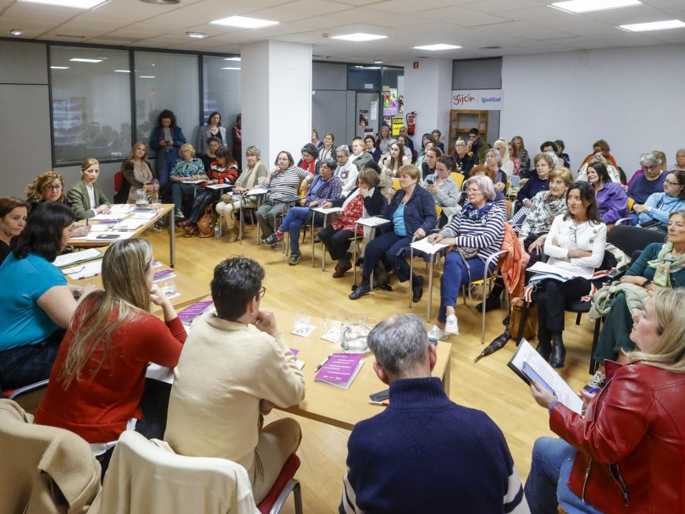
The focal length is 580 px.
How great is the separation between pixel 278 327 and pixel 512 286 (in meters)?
2.45

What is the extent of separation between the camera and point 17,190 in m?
8.99

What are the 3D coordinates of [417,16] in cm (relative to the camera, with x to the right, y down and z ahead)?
(82, -265, 633)

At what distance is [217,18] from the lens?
256 inches

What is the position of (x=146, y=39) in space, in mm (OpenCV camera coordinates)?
(-2921, -3240, 8603)

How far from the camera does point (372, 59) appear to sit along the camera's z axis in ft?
40.4

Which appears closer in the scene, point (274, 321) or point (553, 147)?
point (274, 321)

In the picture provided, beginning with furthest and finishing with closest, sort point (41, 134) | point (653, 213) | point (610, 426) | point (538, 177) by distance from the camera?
point (41, 134) > point (538, 177) > point (653, 213) > point (610, 426)

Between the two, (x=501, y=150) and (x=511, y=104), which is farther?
(x=511, y=104)

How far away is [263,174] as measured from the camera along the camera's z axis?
842cm

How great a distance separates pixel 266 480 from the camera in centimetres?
214

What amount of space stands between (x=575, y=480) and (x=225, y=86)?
10.3 m

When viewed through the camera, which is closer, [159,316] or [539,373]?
[539,373]

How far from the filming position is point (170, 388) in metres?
2.54

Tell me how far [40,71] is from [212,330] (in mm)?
8540

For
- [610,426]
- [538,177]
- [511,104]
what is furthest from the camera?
[511,104]

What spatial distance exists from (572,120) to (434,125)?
9.90ft

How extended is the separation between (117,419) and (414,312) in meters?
3.52

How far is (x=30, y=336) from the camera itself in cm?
282

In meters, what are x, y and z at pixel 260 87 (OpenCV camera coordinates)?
(-1.26, -2.62, 8.89)

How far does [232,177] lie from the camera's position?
8.77m

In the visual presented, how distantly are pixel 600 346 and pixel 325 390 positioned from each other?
90.4 inches

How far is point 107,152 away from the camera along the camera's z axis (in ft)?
31.9
